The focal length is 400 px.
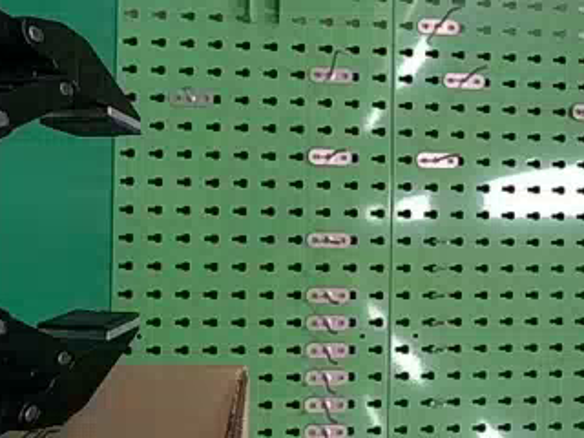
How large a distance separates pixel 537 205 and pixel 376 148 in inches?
15.23

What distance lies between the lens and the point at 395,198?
85.5 cm

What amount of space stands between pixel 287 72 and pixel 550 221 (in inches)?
26.55

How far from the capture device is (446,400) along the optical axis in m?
0.857

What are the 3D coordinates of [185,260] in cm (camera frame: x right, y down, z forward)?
(-22.7, 8.8, 84.8)

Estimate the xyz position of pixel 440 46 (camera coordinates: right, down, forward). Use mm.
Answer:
(330, -382, 858)

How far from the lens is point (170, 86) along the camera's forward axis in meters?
0.848

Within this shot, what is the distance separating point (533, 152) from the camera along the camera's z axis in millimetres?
861

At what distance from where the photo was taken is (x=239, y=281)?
850 mm

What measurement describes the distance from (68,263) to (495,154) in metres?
0.958

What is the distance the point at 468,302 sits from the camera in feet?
2.813

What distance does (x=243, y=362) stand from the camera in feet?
2.792

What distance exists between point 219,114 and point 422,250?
53.0 cm

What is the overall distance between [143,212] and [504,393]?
2.922ft

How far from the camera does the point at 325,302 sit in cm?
85.4

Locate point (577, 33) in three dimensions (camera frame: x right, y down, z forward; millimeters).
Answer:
(648, -420, 863)

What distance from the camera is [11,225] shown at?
83.9 cm

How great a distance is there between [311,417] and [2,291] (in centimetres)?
70.5
